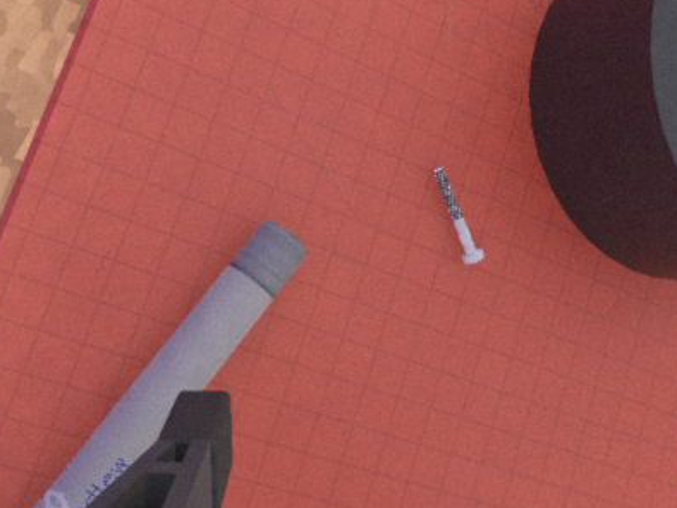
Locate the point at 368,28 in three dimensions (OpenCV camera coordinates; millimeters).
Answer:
(8, -60, 198)

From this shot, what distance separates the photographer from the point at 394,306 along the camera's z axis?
0.655ft

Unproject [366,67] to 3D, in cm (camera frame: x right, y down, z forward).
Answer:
(0.8, -4.9, 19.8)

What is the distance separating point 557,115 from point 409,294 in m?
0.063

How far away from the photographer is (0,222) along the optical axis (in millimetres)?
169

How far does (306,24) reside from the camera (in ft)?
0.631

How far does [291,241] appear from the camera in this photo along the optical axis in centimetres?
17.6

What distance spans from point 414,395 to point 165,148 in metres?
0.091

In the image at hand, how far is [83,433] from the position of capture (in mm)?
173

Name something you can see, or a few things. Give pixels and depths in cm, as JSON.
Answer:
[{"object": "bolt", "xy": [457, 220], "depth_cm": 20.2}, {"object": "marker", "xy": [148, 400], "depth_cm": 16.5}]

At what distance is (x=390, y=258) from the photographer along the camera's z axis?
200 mm

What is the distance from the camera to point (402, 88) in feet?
0.662

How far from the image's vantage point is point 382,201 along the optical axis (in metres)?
0.199
